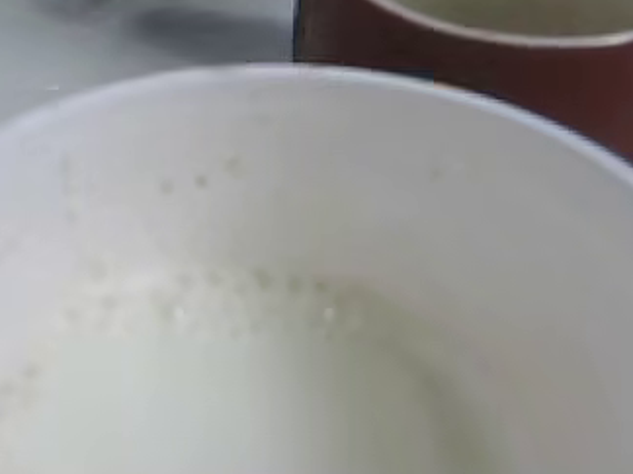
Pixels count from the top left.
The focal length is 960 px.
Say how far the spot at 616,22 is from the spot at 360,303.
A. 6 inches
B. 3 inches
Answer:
A
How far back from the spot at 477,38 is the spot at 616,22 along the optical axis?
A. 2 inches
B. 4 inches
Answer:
A
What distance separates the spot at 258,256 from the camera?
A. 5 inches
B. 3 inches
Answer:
A
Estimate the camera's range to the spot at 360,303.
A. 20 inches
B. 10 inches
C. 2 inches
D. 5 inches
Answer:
D
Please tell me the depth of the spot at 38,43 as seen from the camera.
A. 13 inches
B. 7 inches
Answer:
A
